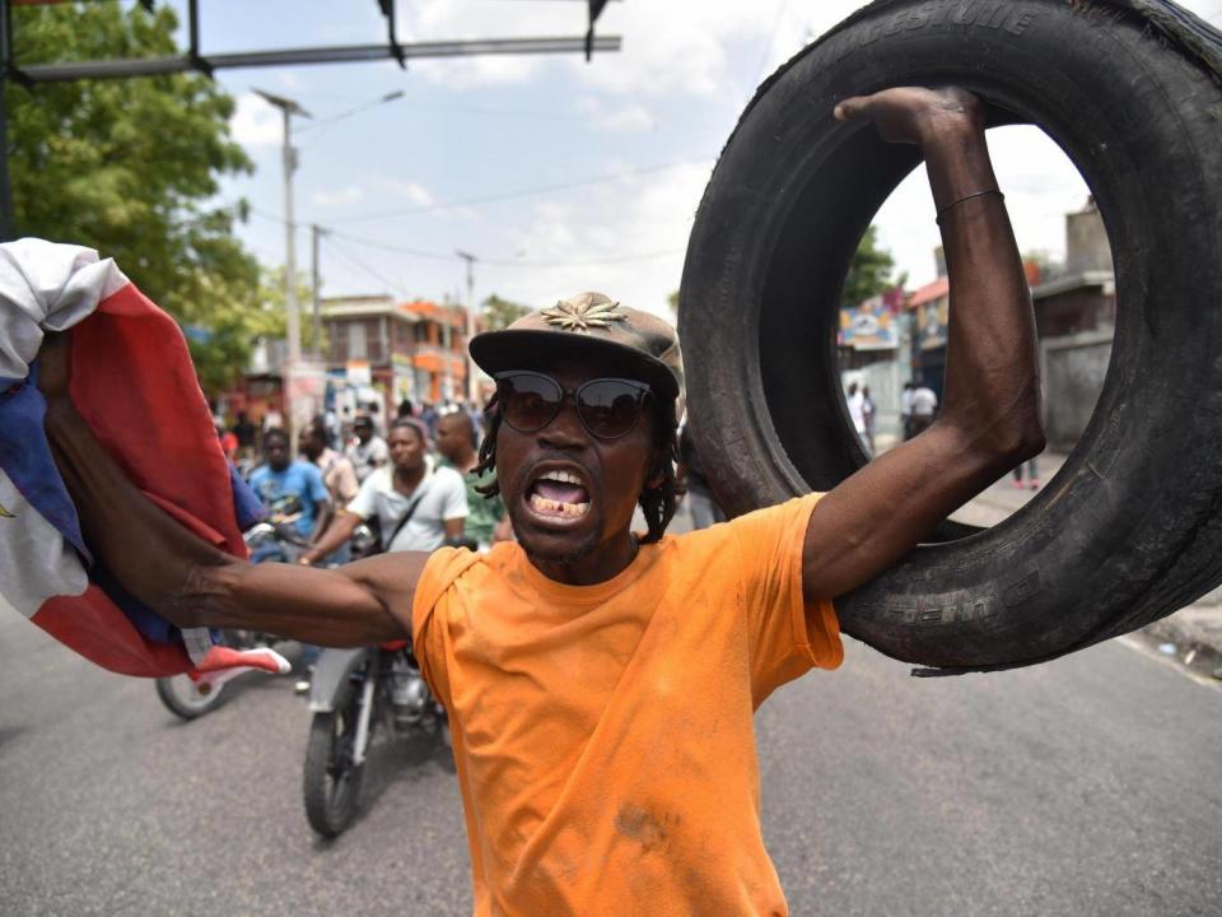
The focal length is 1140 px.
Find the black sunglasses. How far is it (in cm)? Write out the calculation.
Pixel: (588, 399)
Endpoints: (497, 396), (640, 408)
Size in the image = sqrt((640 - 497)**2 + (408 - 396)**2) = 144 px
Real size ~ 14.1 cm
Distance from the camera = focal length * real size / size in the image = 1140 * 14.1 / 144 = 111.6 cm
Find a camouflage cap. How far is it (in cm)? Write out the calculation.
Pixel: (588, 339)
Endpoints: (471, 339), (677, 347)
Size in the image = sqrt((677 - 471)**2 + (347 - 339)**2) = 206 px
Real size ~ 20.2 cm
Distance from the camera = focal length * real size / size in the image = 1140 * 20.2 / 206 = 111.8 cm
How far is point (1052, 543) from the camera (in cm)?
102.4
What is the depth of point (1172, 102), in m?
0.969
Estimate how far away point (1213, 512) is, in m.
0.967
